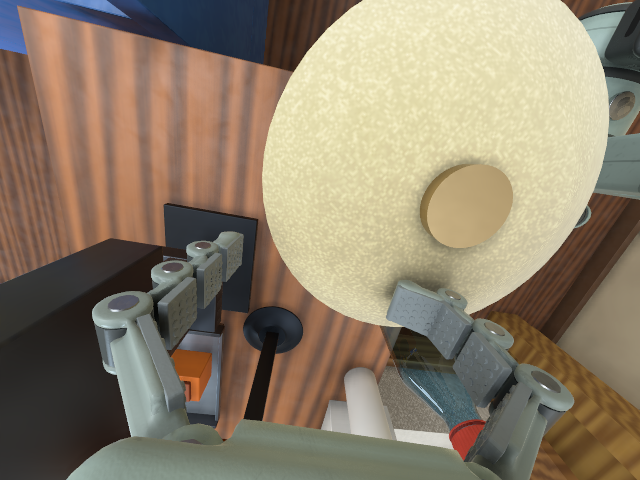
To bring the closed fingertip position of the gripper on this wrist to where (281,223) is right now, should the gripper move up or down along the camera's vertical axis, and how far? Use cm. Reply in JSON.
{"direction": "up", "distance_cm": 2.8}

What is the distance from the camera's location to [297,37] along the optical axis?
0.881 m

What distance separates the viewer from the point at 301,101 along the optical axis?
4.54 inches

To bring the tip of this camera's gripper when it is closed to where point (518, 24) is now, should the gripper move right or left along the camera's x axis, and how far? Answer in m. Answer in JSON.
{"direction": "right", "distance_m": 0.084}

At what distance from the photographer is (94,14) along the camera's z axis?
308 mm

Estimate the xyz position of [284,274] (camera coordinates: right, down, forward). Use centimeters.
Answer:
(-6.3, 6.1, 39.7)

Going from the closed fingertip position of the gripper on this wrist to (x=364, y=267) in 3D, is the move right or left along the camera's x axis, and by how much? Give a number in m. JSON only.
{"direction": "right", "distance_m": 0.021}

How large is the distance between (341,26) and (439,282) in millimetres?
142

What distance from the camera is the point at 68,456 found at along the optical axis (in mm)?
134

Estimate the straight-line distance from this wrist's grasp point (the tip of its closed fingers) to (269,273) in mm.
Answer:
267

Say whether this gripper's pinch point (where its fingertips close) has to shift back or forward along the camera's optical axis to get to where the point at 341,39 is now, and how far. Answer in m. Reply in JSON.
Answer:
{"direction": "back", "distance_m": 0.041}

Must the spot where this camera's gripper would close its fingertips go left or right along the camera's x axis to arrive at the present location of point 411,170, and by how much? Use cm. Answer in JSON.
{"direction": "right", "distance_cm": 3.9}

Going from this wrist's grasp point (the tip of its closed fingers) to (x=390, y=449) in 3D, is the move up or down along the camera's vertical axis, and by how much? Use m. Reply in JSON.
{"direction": "down", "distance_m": 0.022}

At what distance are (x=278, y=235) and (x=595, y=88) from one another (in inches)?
7.34

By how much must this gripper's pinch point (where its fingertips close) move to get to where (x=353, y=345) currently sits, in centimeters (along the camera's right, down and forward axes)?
(6.4, 19.9, 31.2)

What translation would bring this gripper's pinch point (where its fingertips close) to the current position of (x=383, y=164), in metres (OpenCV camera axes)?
(0.025, -0.053, -0.043)

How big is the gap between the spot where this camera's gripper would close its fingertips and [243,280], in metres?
0.278

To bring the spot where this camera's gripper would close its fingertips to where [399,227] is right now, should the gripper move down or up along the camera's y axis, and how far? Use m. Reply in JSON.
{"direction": "up", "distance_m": 0.024}

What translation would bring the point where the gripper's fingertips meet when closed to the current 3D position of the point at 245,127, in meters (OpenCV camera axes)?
(-0.108, -0.174, 0.163)

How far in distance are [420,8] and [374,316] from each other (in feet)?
0.567
